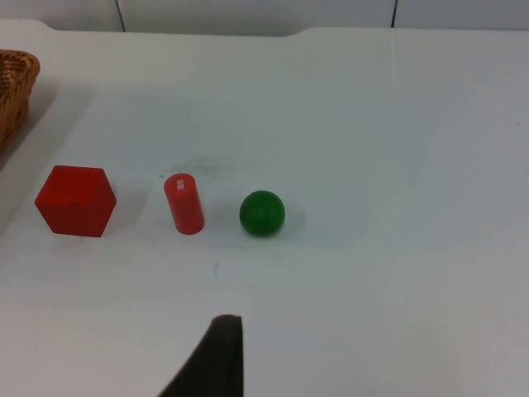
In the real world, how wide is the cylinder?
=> 0.029 m
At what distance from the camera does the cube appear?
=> 0.458 m
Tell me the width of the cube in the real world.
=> 0.073 m
